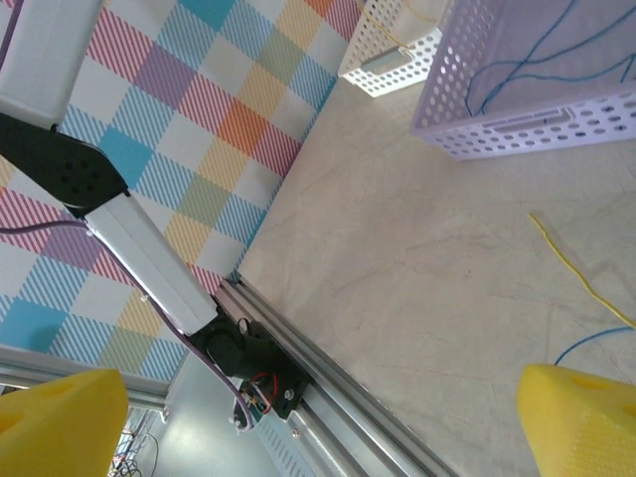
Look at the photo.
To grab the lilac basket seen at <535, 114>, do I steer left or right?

right

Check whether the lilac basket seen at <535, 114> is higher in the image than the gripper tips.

yes

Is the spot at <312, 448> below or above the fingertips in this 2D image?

below

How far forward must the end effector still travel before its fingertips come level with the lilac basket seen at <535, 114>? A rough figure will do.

28 cm

